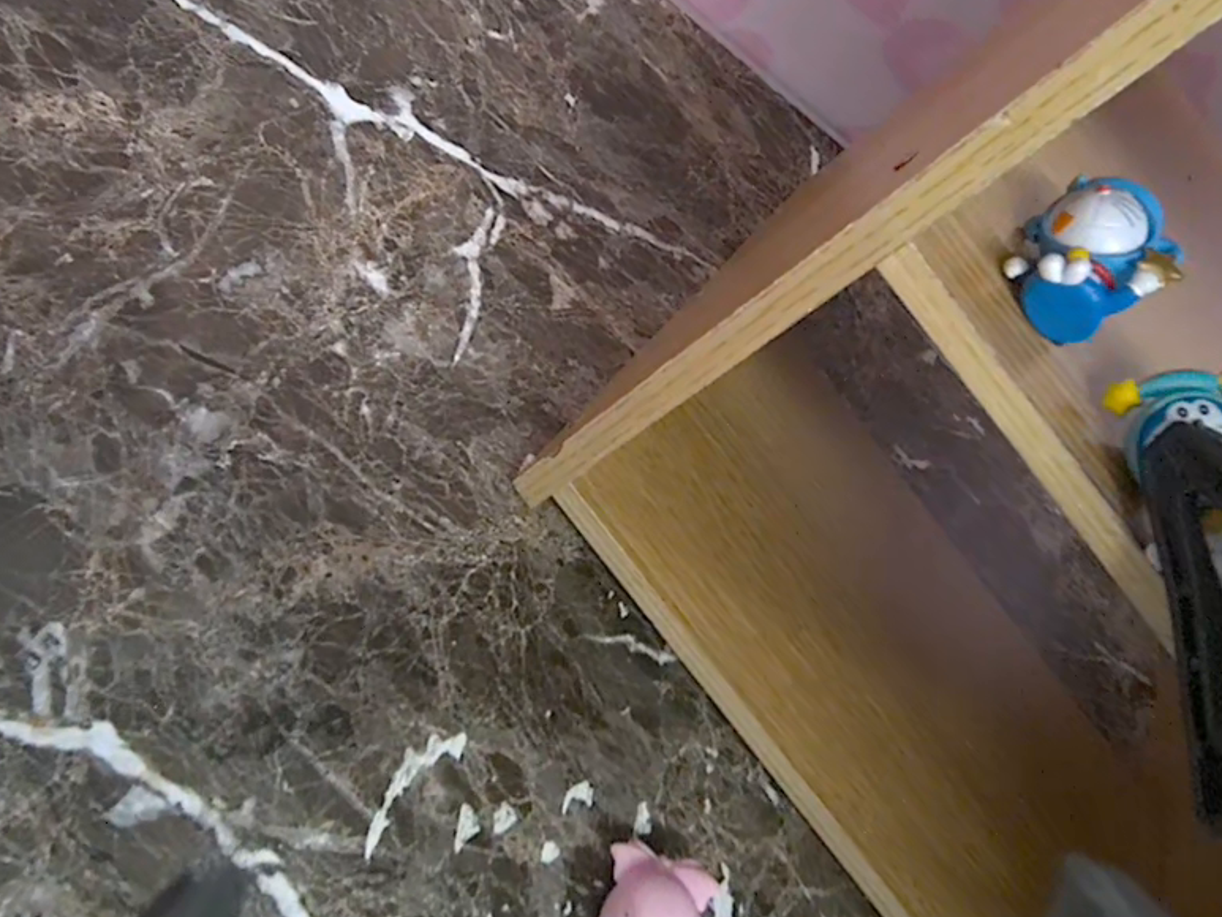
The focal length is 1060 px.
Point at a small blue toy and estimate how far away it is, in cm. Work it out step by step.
Position in the image: (1089, 264)
Opposite edges: (1054, 204), (1125, 309)
Apparent size = sqrt((1125 - 1054)^2 + (309 - 204)^2) = 127 px
Real size: about 3.1 cm
Distance from the camera = focal length * real size / apparent size = 1060 * 3.1 / 127 = 25.9 cm
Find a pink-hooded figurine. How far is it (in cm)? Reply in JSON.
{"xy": [658, 890], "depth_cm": 30.9}
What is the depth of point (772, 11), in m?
0.599
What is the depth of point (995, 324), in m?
0.261
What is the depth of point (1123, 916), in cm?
8.6
